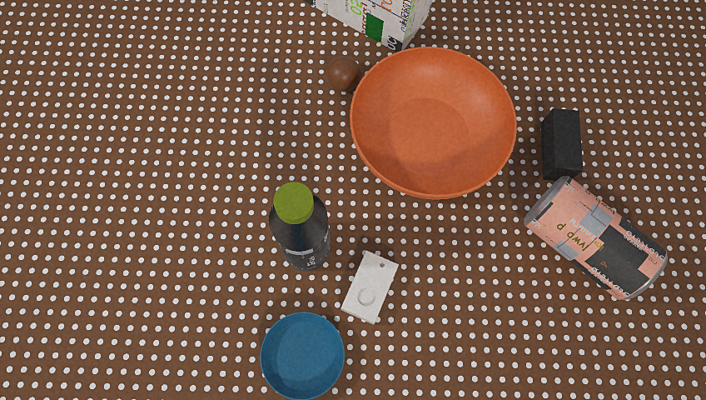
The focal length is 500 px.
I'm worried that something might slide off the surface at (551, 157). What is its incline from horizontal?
89°
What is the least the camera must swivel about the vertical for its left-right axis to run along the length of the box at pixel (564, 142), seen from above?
85°
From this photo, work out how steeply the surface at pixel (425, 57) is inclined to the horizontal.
71°
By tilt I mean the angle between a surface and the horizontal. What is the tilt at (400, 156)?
0°
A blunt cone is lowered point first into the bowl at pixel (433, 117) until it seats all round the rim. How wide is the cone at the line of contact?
17.3 centimetres
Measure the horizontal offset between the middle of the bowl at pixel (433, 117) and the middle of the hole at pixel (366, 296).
19.8 centimetres
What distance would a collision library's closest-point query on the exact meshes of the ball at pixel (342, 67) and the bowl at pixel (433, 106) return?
1.3 centimetres
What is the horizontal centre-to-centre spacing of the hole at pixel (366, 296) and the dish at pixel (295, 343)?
8.2 centimetres
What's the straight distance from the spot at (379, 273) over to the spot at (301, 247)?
11.5 centimetres
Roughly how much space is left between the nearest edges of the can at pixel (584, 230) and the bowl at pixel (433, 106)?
5.1 centimetres
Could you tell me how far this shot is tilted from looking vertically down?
19°
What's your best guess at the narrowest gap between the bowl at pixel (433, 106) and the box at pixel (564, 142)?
4.4 centimetres
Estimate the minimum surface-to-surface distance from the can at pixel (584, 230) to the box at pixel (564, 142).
1.0 centimetres
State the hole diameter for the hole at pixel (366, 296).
1.8 centimetres
